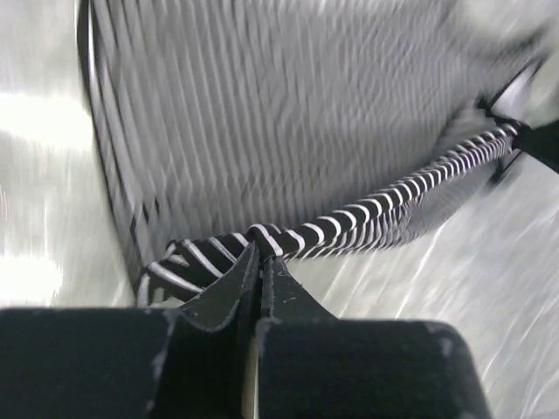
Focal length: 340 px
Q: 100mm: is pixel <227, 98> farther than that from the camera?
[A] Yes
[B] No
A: A
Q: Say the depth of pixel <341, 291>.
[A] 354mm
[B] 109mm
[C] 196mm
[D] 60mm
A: A
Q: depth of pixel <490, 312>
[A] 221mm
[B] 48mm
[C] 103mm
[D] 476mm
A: D
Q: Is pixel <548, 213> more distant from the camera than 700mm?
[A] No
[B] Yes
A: A
